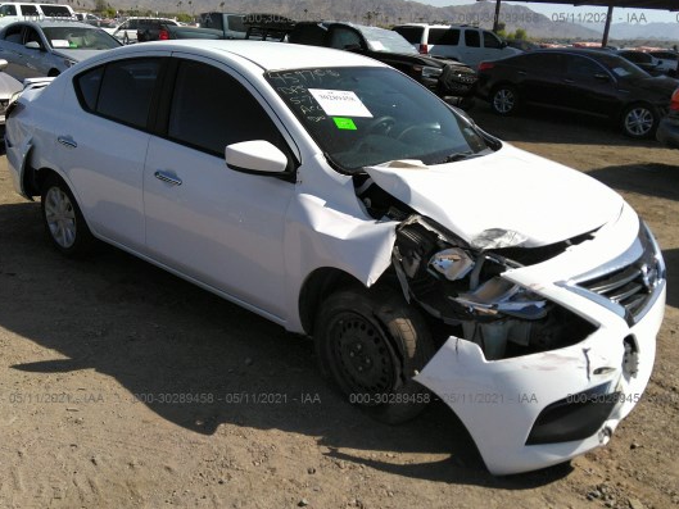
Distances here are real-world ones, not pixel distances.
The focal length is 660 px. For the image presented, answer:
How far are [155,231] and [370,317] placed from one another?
5.77ft

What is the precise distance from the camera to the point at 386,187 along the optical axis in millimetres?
3195

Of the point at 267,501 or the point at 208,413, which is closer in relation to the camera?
the point at 267,501

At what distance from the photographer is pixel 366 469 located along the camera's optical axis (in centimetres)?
300

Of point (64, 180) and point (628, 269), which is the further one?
point (64, 180)

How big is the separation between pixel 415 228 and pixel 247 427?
1291mm

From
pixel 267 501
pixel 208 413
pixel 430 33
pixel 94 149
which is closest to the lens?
pixel 267 501

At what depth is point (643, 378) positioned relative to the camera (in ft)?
9.83

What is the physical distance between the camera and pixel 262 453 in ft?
10.2

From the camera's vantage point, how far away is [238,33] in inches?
817

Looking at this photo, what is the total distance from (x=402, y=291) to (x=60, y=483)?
67.9 inches

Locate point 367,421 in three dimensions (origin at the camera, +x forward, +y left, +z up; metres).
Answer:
(3.33, -0.14, -0.83)

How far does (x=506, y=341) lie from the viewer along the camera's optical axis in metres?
2.86

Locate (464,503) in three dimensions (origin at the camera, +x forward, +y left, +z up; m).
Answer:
(2.80, -0.52, -1.04)

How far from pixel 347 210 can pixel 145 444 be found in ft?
4.83

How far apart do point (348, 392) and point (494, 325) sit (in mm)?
940

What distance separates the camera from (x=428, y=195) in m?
3.12

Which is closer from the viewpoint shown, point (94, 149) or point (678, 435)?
point (678, 435)

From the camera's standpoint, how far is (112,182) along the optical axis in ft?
14.6

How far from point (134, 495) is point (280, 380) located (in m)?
1.09

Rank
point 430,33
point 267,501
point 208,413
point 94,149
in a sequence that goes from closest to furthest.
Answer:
point 267,501 → point 208,413 → point 94,149 → point 430,33

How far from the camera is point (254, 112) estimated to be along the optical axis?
3.72 m

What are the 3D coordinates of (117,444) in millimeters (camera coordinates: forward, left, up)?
(3165, 1053, -900)
